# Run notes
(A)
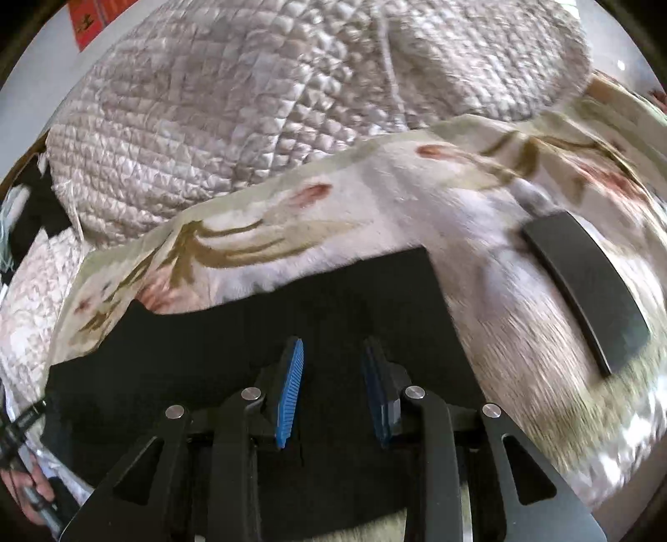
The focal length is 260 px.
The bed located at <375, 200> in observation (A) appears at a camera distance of 28.1 centimeters.
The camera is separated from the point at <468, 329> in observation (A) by 15.9 centimeters.
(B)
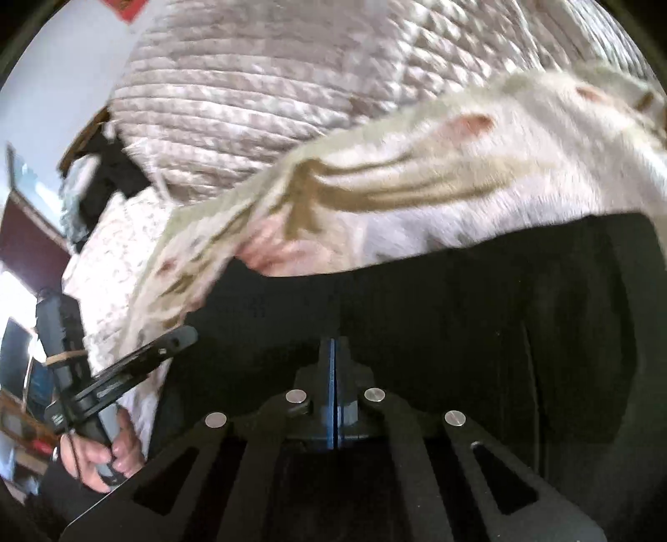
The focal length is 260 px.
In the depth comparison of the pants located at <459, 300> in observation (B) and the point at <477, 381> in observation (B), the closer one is the point at <477, 381> in observation (B).
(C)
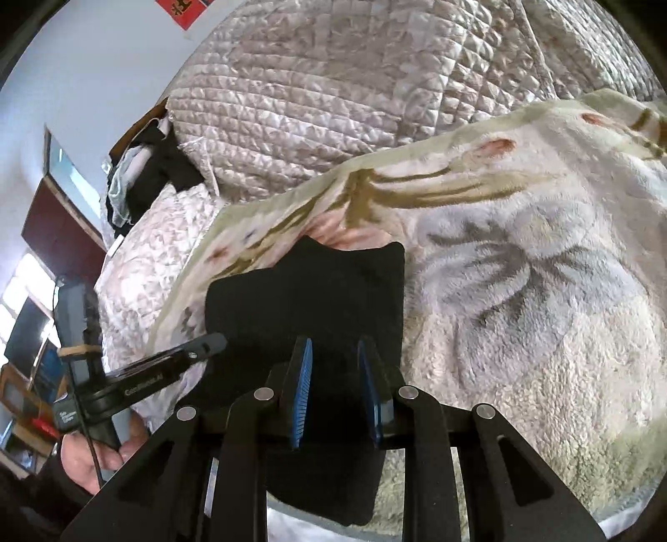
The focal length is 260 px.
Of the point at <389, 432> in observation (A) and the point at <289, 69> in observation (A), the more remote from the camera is the point at <289, 69> in observation (A).
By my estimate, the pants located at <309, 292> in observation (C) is 21.5 centimeters from the camera.
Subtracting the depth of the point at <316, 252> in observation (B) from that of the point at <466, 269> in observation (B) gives -9.0 centimeters.
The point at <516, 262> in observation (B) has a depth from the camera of 10.5 centimeters.
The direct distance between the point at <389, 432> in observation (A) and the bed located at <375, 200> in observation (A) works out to 25.7 centimeters.
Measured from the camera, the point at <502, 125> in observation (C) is 25.8 centimeters away.
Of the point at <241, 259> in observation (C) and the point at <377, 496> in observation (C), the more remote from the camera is the point at <241, 259> in observation (C).
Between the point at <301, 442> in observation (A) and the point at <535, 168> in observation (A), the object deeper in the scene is the point at <535, 168> in observation (A).
